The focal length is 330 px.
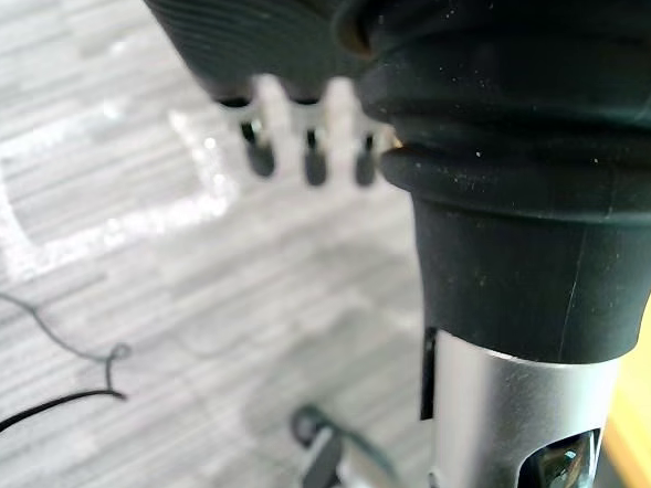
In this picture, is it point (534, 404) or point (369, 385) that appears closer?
point (534, 404)

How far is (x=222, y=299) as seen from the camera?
0.581 m

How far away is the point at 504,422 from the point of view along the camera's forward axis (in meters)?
0.106

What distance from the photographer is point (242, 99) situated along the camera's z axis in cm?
11.8

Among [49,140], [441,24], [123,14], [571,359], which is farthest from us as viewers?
[123,14]

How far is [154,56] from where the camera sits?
0.763 meters

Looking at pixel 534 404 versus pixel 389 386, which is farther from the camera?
pixel 389 386

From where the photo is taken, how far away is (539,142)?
0.075 meters

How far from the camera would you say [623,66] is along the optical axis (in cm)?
7.7

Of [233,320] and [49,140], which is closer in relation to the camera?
[233,320]

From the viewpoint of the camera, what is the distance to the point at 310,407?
0.530 meters

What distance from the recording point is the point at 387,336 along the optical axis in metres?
0.567

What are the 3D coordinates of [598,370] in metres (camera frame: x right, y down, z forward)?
(0.077, 0.036, 0.096)

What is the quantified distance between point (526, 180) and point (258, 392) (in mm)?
545

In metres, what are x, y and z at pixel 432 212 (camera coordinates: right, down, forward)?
(0.027, -0.008, 0.086)

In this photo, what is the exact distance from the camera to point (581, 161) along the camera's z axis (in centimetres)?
7.6

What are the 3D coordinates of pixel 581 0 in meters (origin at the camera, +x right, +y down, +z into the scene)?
(0.047, -0.044, 0.062)

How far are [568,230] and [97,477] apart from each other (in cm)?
66.9

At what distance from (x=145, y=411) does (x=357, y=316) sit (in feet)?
1.195

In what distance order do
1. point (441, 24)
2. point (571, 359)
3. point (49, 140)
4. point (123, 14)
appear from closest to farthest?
point (441, 24), point (571, 359), point (49, 140), point (123, 14)

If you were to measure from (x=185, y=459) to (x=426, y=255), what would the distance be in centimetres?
56.8

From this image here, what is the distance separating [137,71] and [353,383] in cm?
78.5

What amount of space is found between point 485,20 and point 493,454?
0.128 m
